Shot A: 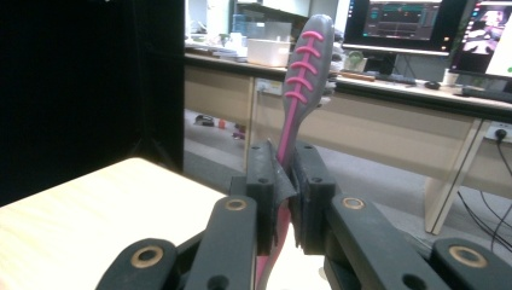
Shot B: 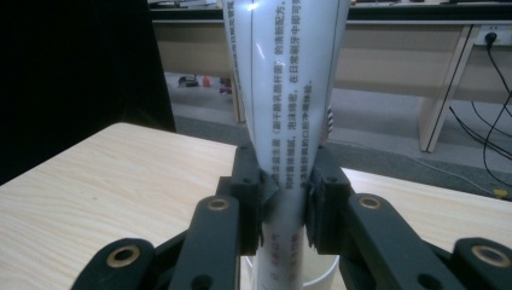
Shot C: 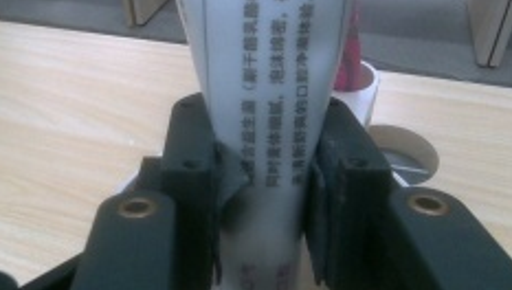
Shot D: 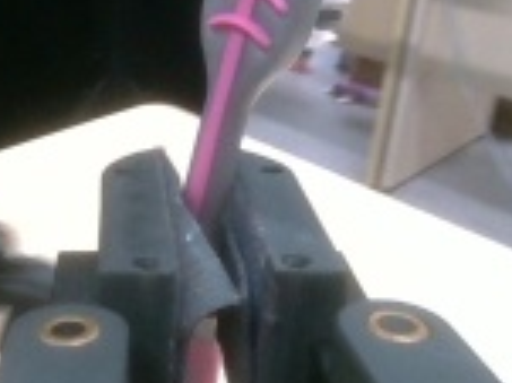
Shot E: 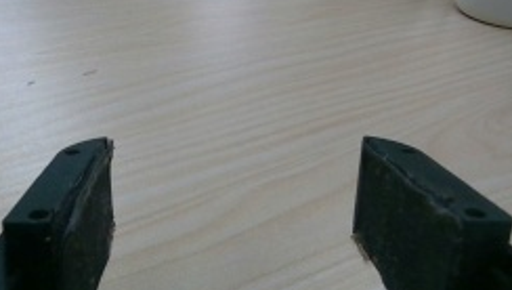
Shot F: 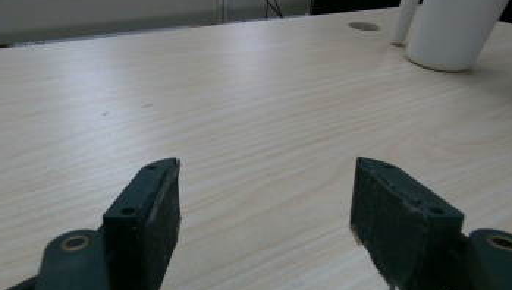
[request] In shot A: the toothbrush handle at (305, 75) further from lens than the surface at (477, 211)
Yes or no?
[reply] no
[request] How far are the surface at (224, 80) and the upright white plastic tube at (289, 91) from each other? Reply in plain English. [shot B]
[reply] approx 2355 mm
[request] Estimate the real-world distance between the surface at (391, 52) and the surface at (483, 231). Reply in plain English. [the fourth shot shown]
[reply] approx 446 mm
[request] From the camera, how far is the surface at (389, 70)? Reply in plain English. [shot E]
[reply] 286 mm.
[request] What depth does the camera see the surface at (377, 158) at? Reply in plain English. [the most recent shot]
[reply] Looks like 214 mm.
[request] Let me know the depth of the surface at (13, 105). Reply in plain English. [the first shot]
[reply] Its depth is about 981 mm.
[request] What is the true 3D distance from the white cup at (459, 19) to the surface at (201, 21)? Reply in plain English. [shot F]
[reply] roughly 1362 mm
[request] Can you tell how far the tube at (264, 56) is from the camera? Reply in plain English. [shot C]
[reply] Somewhere near 76 mm.
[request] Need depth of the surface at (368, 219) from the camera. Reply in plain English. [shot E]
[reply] Roughly 104 mm from the viewpoint.
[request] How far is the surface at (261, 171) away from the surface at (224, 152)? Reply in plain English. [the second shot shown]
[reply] Estimated: 397 mm.
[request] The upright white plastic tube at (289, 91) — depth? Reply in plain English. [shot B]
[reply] 74 mm or so.
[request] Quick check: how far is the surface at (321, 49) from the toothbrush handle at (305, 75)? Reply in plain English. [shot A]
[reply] Approximately 10 mm.
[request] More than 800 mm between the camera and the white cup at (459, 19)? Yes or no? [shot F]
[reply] no
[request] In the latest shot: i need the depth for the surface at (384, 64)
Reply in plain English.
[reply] 359 mm, roughly.
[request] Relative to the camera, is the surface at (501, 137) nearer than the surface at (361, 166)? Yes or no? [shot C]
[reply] no
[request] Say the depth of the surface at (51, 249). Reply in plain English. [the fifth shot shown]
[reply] I'd estimate 64 mm.
